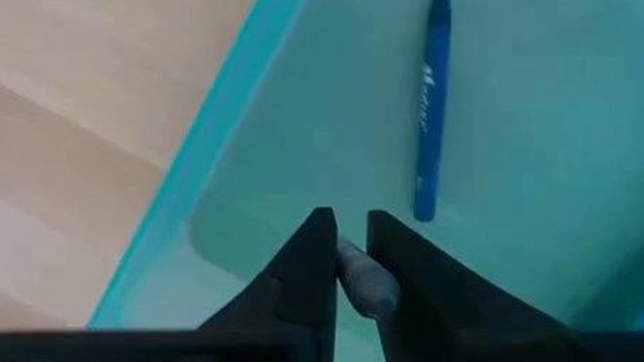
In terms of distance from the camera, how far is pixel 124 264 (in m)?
0.208

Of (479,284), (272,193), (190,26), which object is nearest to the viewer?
(479,284)

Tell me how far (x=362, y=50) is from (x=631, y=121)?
10.7cm

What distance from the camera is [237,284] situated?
21.1 centimetres

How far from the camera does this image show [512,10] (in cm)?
16.8

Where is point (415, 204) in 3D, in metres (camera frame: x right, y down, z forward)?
(0.038, 0.009, 0.191)

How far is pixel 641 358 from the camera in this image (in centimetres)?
3.6

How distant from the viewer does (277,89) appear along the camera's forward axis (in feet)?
0.589

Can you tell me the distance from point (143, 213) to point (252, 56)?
83 mm

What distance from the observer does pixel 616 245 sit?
0.648 feet

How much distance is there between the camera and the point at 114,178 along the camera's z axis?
0.193 meters

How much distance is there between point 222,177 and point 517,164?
11.9 centimetres

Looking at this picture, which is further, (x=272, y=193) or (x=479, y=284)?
(x=272, y=193)

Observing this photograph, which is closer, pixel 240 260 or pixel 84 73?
pixel 84 73

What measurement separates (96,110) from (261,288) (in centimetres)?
14.7

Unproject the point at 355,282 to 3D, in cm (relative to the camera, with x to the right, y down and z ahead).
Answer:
(0.6, 1.8, 8.3)

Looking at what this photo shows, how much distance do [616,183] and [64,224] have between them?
23.2cm

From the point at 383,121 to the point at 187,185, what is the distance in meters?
0.086

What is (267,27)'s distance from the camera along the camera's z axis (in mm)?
171

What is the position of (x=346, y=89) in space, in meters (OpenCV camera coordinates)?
(0.010, -0.036, 0.179)

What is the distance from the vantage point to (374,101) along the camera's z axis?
0.181 metres

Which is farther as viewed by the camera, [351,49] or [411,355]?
[351,49]

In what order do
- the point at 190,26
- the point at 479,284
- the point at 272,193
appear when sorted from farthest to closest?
the point at 272,193 → the point at 190,26 → the point at 479,284
